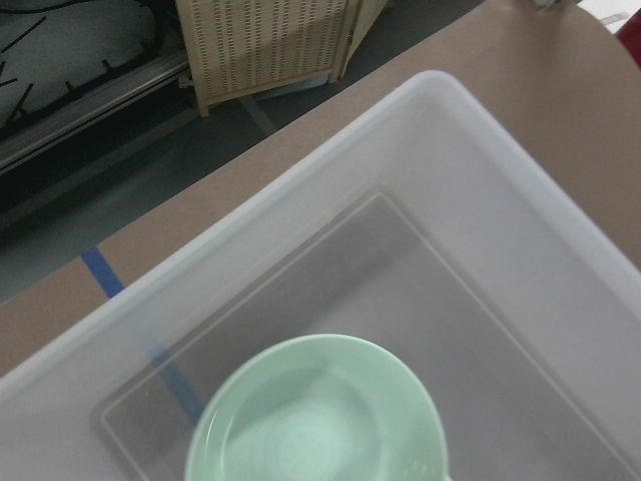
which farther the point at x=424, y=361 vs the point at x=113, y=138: point at x=113, y=138
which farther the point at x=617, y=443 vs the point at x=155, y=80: point at x=155, y=80
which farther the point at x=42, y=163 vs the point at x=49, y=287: point at x=42, y=163
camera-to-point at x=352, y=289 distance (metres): 0.284
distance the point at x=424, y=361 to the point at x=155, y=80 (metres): 1.065
